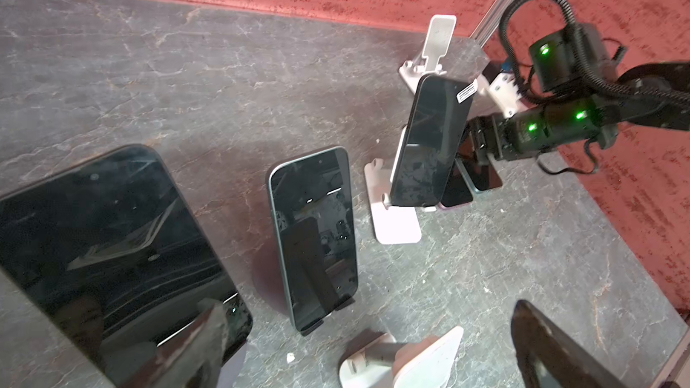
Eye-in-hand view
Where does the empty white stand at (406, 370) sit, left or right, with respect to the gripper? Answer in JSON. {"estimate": "right"}
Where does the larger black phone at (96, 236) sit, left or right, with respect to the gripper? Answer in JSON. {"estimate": "left"}
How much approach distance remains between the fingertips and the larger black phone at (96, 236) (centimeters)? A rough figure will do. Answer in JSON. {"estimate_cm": 5}
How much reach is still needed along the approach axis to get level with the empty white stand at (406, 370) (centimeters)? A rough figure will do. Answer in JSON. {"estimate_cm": 4}
